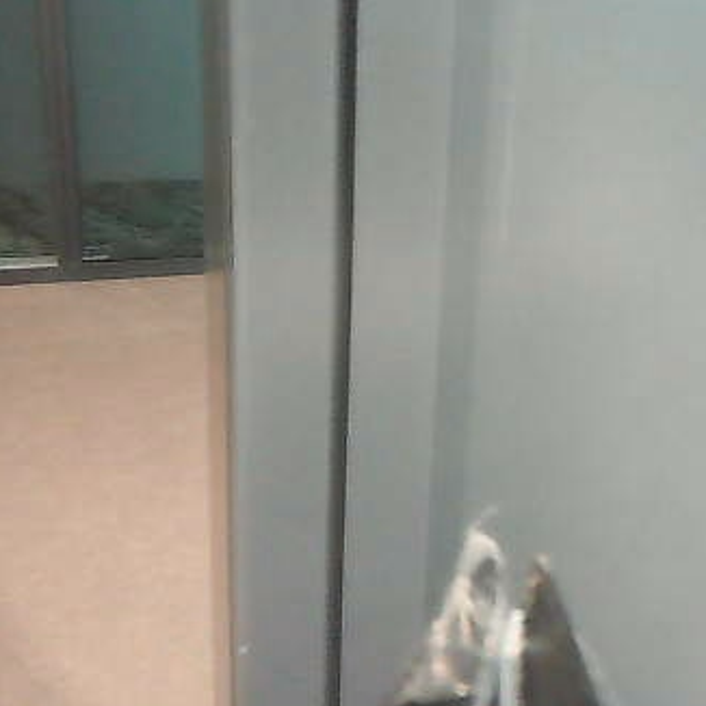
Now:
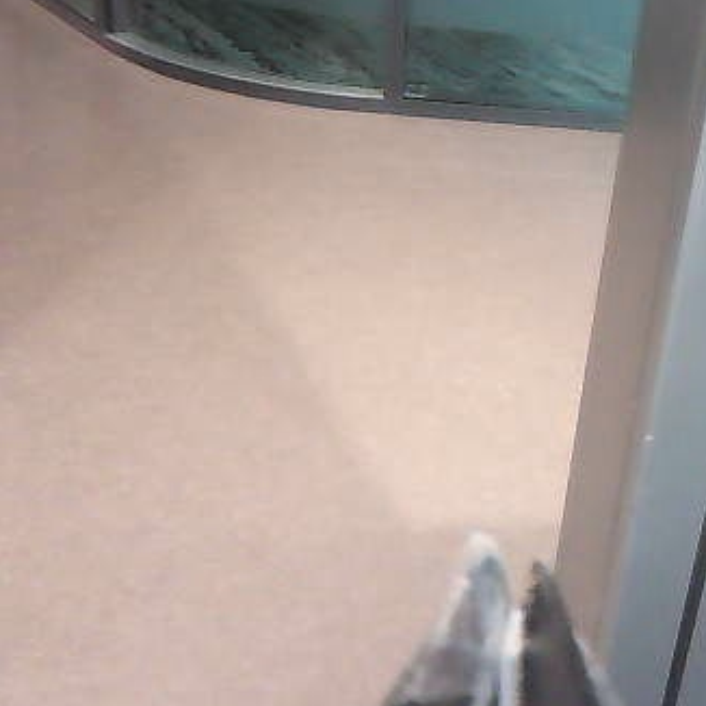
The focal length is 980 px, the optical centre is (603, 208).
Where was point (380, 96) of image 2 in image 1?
[53, 263]
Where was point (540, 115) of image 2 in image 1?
hidden
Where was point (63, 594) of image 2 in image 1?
out of view
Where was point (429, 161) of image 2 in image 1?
[119, 327]
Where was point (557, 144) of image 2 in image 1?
hidden
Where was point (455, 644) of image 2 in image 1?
on the gripper
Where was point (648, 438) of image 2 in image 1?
[244, 649]
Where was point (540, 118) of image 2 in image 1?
hidden
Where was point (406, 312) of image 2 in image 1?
[101, 504]
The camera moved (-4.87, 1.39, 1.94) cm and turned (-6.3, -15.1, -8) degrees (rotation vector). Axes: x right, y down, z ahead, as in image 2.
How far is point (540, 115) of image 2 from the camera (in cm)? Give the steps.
In image 1: hidden, so can't triangulate
Depth ~ 259.4 cm
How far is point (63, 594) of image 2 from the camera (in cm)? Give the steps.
In image 1: out of view, so can't triangulate
Depth ~ 108.5 cm
